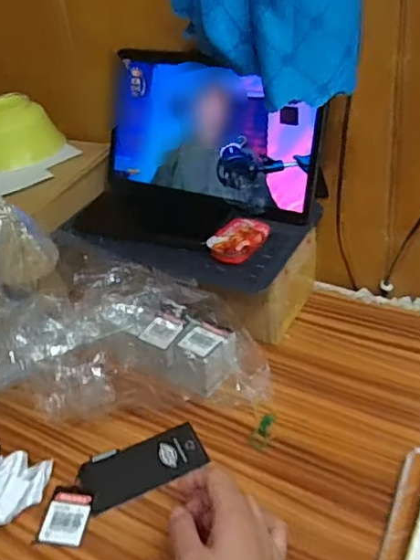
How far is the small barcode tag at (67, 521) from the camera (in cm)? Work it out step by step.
Opposite edges: (76, 488), (56, 546)
True size ≈ 5.1 cm
Size in pixels = √((76 - 56)² + (546 - 488)²) = 61 px
Focal length ≈ 600 px
Depth = focal length × true size / size in pixels = 600 × 5.1 / 61 = 50.2 cm
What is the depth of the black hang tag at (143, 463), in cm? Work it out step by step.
Opposite edges: (82, 491), (199, 438)
True size ≈ 11.5 cm
Size in pixels = √((199 - 82)² + (491 - 438)²) = 128 px
Depth = focal length × true size / size in pixels = 600 × 11.5 / 128 = 53.9 cm
